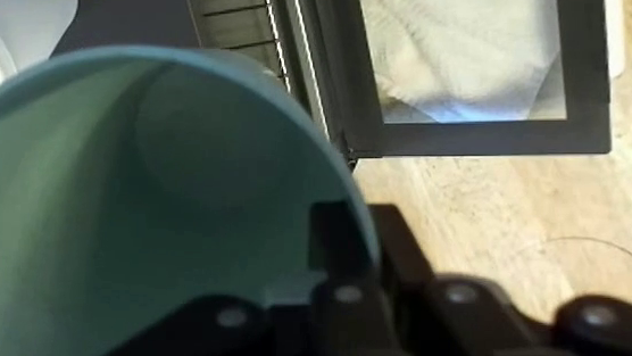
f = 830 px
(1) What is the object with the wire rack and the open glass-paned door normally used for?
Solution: Heating or baking food
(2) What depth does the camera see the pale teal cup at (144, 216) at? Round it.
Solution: About 10 in.
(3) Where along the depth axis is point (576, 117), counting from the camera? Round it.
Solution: Point (576, 117) sits about 22 in away.
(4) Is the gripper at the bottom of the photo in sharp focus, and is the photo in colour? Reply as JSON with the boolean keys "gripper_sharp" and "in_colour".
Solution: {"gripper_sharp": false, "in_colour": true}
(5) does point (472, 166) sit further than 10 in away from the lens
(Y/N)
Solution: Y
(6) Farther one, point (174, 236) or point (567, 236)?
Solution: Point (567, 236) is the farther one.
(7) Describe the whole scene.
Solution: A dark gripper with visible screws is at the bottom of the view, next to a large teal, cup-like container that fills much of the left side. Behind it is what looks like a small oven with a wire rack and an open, dark-framed glass door. A light wood-look surface lies to the right, and pale, crumpled material shows through the glass.
